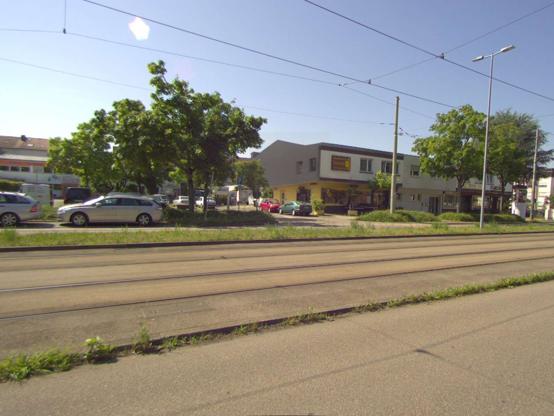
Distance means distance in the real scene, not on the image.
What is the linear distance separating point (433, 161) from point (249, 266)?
29.7m

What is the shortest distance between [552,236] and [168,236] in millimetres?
18608

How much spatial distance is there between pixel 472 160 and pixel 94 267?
3523 cm

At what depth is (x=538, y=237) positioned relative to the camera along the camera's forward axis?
51.9 feet

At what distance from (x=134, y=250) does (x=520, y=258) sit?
36.0ft

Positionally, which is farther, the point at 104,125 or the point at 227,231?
the point at 104,125

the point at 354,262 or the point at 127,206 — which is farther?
the point at 127,206

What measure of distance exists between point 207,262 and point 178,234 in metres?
3.63

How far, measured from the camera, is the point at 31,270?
657 centimetres

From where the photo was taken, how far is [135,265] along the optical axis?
7264 millimetres

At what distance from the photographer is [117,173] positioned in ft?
139

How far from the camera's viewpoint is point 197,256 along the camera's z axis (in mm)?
8614

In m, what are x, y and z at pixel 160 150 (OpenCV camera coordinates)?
(-6.97, -3.33, 20.84)

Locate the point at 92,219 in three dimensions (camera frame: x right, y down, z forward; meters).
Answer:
(-8.98, 0.57, 17.01)

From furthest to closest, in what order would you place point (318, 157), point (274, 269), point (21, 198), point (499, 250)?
point (318, 157)
point (21, 198)
point (499, 250)
point (274, 269)

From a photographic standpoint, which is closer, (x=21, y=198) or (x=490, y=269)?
(x=490, y=269)

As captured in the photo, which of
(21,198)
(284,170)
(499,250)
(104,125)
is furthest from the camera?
(284,170)

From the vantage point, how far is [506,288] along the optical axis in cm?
639

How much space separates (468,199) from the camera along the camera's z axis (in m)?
49.5

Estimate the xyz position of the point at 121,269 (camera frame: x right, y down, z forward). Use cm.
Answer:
(-309, 119, 694)

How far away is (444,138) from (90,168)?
123ft

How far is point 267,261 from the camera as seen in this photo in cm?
807

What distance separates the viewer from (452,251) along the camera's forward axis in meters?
10.7
